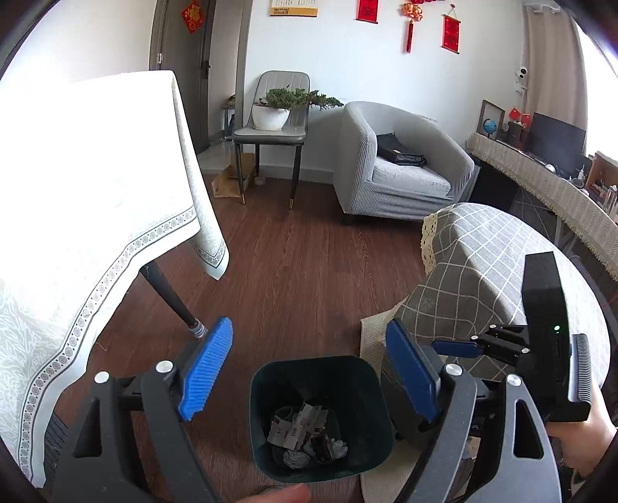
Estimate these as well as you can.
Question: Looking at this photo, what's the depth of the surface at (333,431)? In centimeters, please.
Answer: 49.9 cm.

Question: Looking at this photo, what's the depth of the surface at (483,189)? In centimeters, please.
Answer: 133.3 cm.

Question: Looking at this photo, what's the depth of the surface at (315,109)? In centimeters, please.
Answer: 137.6 cm.

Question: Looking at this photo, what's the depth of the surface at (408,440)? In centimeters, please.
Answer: 39.4 cm.

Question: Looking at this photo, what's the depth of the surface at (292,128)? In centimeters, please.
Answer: 128.3 cm.

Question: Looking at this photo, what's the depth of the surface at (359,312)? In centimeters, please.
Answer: 84.0 cm.

